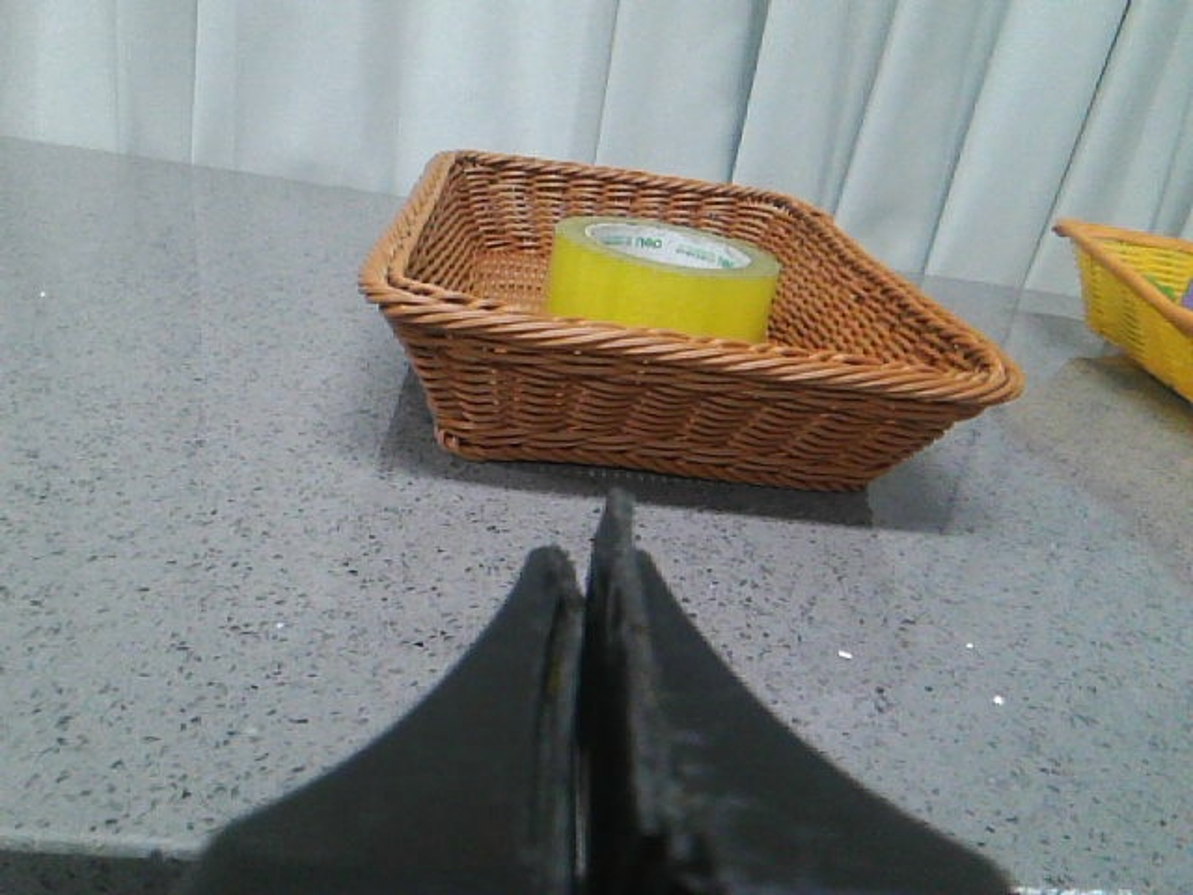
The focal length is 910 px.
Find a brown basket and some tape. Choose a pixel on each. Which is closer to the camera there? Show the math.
Brown basket: pixel (863, 371), depth ≈ 30.4 cm
Tape: pixel (630, 271), depth ≈ 39.5 cm
Compare the depths: 30.4 < 39.5
Closer: brown basket
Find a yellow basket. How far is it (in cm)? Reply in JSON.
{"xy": [1124, 265], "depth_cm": 57.7}
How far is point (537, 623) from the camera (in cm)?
9.7
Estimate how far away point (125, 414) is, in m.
0.33
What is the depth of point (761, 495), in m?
0.35
